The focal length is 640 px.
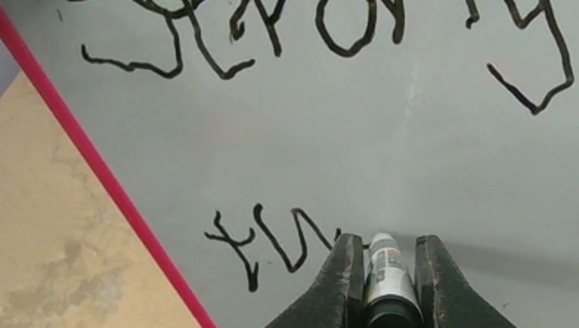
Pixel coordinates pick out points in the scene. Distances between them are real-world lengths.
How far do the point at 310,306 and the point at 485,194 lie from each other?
123 mm

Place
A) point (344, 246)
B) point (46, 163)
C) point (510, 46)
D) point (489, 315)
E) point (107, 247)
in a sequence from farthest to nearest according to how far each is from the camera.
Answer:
point (46, 163) → point (107, 247) → point (510, 46) → point (344, 246) → point (489, 315)

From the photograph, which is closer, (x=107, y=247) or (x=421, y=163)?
(x=421, y=163)

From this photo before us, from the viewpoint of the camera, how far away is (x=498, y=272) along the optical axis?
0.225 metres

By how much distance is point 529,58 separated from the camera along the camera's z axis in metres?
0.174

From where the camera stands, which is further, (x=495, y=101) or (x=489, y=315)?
(x=495, y=101)

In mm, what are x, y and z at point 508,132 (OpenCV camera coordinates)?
(67, -10, 189)

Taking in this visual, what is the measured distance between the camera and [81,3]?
20.1cm

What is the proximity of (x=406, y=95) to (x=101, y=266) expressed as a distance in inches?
13.25

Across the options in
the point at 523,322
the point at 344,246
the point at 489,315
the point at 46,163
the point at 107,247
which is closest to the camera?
the point at 489,315

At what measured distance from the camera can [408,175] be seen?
0.209 meters

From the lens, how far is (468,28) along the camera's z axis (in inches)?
6.82

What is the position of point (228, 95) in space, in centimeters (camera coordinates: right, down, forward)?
(-1.8, -2.1, 20.8)

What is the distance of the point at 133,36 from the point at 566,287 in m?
0.170

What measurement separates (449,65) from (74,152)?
420 millimetres

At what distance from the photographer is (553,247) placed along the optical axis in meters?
0.212

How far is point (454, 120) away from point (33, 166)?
17.42 inches

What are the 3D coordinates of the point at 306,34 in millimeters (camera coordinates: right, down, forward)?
(6, -37, 188)

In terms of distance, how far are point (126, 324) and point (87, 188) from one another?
12.6 centimetres

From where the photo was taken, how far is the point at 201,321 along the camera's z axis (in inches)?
11.19

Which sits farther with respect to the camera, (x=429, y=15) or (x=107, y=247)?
(x=107, y=247)

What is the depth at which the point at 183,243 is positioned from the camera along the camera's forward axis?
256 mm

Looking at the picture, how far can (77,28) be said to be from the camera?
20.7cm
